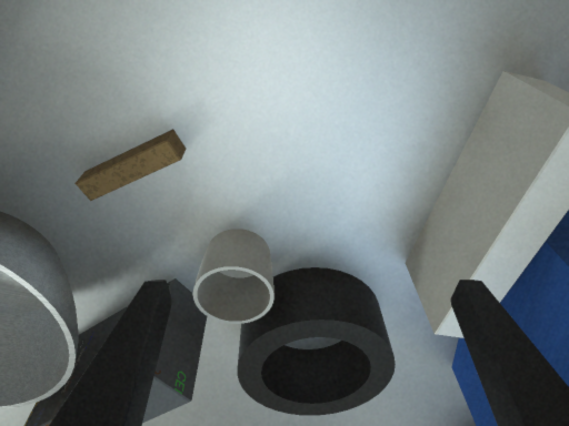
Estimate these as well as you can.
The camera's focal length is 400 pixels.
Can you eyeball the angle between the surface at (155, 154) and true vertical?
89 deg
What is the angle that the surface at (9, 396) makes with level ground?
77 deg
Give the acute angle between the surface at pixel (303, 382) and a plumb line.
0 deg
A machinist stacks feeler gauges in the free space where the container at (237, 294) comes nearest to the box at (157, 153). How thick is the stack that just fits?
0.06m
